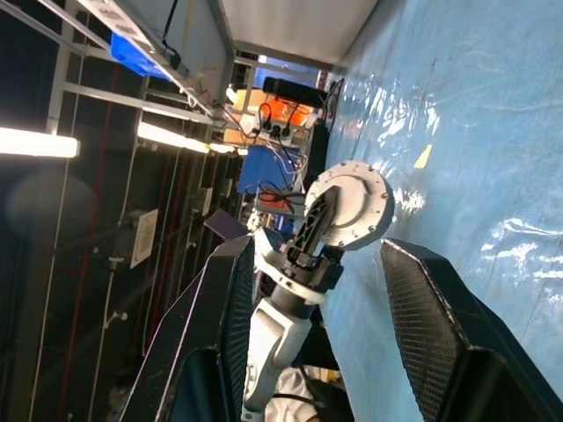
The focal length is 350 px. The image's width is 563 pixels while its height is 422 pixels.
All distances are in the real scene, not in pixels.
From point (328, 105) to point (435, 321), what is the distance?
1138 mm

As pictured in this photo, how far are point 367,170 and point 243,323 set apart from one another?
27.4 centimetres

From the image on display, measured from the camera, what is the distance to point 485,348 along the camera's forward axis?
0.060 m

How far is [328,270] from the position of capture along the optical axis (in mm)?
302

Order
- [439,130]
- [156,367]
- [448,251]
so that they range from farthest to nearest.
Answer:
[439,130]
[448,251]
[156,367]

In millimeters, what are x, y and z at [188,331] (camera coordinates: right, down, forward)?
(-16, 22, 65)

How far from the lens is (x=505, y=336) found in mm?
63

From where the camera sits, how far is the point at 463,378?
0.063 m

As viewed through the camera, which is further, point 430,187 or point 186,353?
point 430,187

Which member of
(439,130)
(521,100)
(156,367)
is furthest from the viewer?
(439,130)

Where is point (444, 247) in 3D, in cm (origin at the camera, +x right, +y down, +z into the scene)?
(12.9, 2.6, 26.7)

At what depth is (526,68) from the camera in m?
0.216

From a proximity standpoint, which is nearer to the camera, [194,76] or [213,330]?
[213,330]

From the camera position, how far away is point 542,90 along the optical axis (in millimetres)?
199

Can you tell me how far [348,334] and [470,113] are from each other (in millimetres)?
316

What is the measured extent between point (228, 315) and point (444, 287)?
45 mm

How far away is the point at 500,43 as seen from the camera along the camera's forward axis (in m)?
0.251

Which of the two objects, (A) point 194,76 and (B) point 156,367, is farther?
(A) point 194,76

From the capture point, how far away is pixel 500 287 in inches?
7.81

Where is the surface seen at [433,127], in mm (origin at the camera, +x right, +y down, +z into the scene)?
(151, -84, 334)

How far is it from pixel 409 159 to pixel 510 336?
33.7cm

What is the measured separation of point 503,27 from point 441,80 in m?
0.088

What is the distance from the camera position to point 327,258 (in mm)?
335
